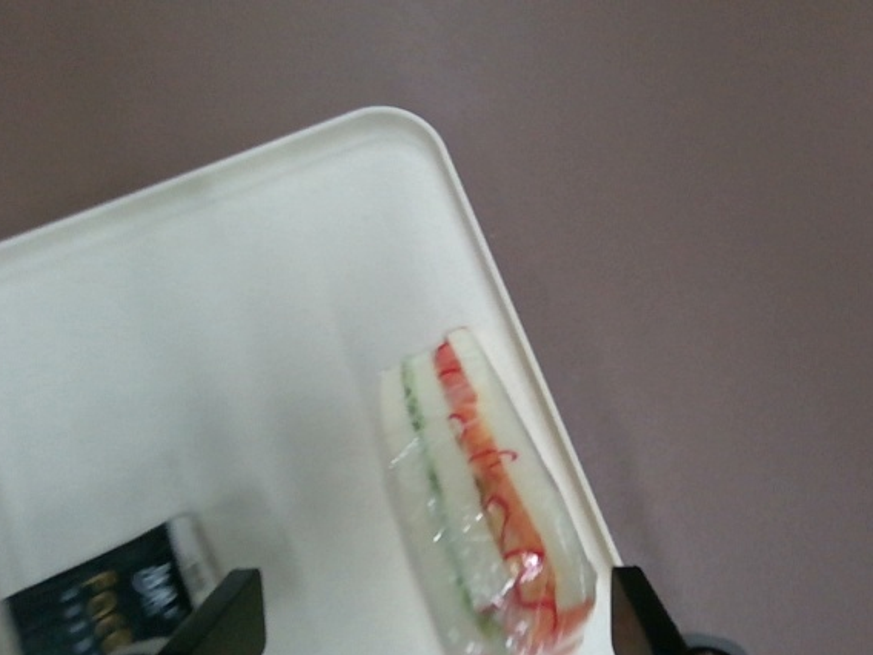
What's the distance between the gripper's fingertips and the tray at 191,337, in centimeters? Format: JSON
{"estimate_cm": 19.1}
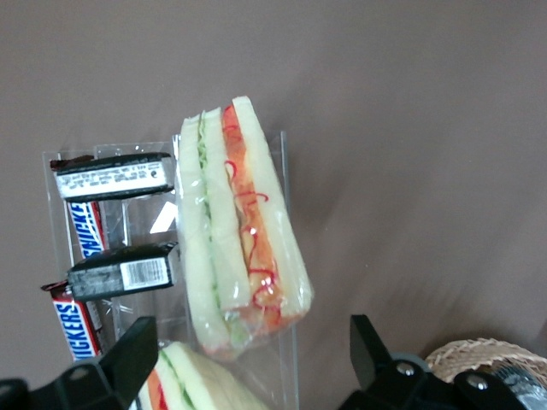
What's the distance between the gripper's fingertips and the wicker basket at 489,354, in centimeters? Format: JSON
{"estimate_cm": 32.6}
